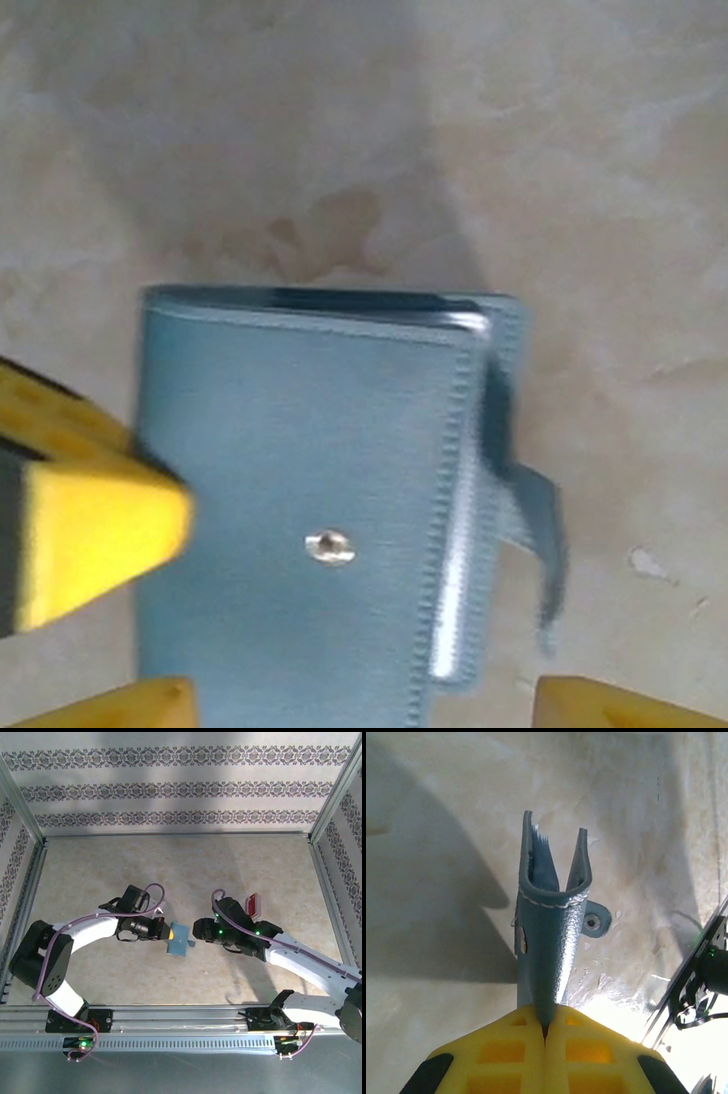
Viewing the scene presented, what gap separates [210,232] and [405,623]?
151mm

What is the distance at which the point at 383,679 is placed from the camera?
0.195 m

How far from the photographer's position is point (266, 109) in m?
0.282

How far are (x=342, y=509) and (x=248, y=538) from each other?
22 mm

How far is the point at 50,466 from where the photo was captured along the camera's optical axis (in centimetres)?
16.4

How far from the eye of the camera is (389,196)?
0.837ft

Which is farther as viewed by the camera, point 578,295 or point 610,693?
point 578,295

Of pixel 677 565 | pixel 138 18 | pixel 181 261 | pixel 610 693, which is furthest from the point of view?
pixel 138 18

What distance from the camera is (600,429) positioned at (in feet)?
0.714

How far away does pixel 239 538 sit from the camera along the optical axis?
18.9 centimetres

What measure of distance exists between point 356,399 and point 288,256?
4.04 inches

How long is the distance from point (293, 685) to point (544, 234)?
12.7 centimetres

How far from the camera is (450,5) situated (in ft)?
0.821

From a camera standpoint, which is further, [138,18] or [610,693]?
[138,18]

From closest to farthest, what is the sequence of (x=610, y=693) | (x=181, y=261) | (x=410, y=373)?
(x=610, y=693), (x=410, y=373), (x=181, y=261)

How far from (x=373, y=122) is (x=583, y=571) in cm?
13.9

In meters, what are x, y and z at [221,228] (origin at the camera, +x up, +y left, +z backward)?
(0.044, 0.046, -0.287)

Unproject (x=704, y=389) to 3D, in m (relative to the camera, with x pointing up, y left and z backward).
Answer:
(-0.006, -0.079, -0.206)

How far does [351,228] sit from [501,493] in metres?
0.103

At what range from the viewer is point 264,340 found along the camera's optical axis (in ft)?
0.585

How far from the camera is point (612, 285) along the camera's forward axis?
0.219 metres

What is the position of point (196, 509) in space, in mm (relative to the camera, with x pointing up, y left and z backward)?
(-31, 36, -188)

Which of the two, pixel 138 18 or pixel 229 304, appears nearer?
pixel 229 304
